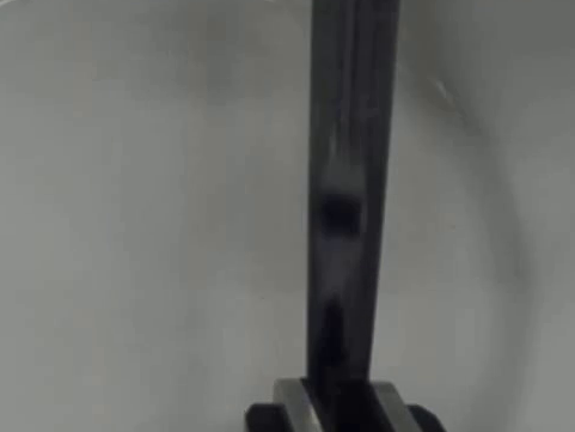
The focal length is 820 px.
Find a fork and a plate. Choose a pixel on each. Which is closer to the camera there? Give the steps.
Fork: at (350, 145), depth ≈ 14.9 cm
Plate: at (20, 266), depth ≈ 19.4 cm
Comparison: 14.9 < 19.4
Answer: fork
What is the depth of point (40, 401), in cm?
20.5
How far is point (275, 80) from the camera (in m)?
0.177
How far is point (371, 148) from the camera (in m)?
0.149
